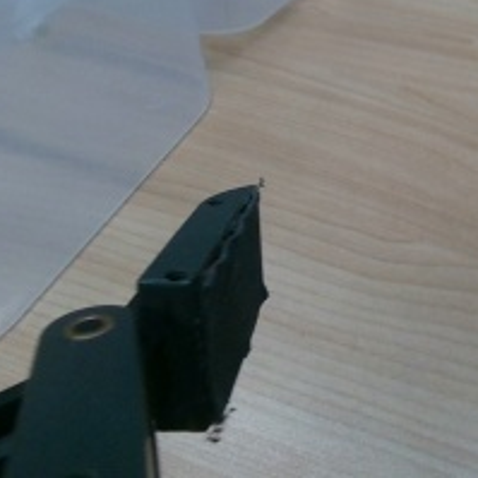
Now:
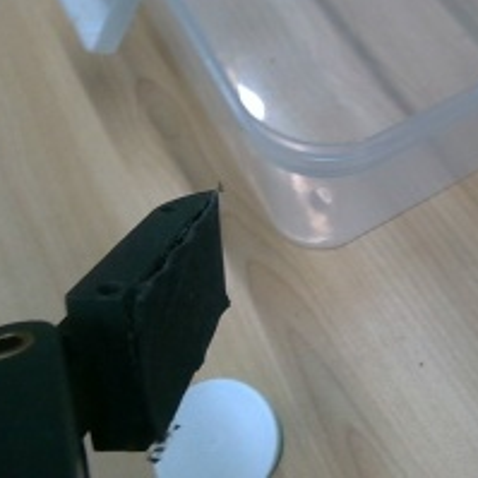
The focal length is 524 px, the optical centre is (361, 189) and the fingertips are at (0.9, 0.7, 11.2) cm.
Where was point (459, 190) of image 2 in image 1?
[144, 195]
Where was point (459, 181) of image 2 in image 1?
[139, 186]
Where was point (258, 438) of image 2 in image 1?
out of view
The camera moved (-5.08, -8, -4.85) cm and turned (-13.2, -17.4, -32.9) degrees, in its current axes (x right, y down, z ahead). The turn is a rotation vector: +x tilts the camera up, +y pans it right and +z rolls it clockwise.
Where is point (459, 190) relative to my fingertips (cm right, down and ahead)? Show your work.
Same point in image 1: (144, 195)
Lens distortion: small
Without the rotation = (144, 195) rotated by (13.2, 17.4, 32.9) degrees = (365, 8)
Disparity in y = 8 - 190 = -182 px
Pixels from centre = 8 - 189 = -181 px
Depth = (focal length * move down - pixels from centre * move ahead) / disparity = (524 * (-8) - (-181) * (-4.85)) / (-182) = (-4192 - 877.85) / (-182) = -5069.85 / (-182) = 27.9 cm
Right of the camera = (x - centre x) * depth / focal length = (459 - 361) * 27.9 / 524 = 5.2 cm
Down from the camera = (y - centre y) * depth / focal length = (190 - 189) * 27.9 / 524 = 0.1 cm
From the fingertips = (right, down, depth) - fingertips = (5.2, 0.1, 27.9) - (0.9, 0.7, 11.2) = (4.3, -0.6, 16.7) cm
Would closing now pinch that exact spot? no
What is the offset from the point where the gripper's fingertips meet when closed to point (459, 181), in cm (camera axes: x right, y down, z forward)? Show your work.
Same point in image 1: (139, 186)
Lens distortion: small
Without the rotation = (139, 186) rotated by (13.2, 17.4, 32.9) degrees = (366, -2)
Disparity in y = -2 - 181 = -183 px
Pixels from centre = -2 - 189 = -191 px
Depth = (focal length * move down - pixels from centre * move ahead) / disparity = (524 * (-8) - (-191) * (-4.85)) / (-183) = (-4192 - 926.35) / (-183) = -5118.35 / (-183) = 28.0 cm
Right of the camera = (x - centre x) * depth / focal length = (459 - 361) * 28.0 / 524 = 5.2 cm
Down from the camera = (y - centre y) * depth / focal length = (181 - 189) * 28.0 / 524 = -0.4 cm
From the fingertips = (right, down, depth) - fingertips = (5.2, -0.4, 28.0) - (0.9, 0.7, 11.2) = (4.3, -1.1, 16.8) cm
Would closing now pinch that exact spot? no
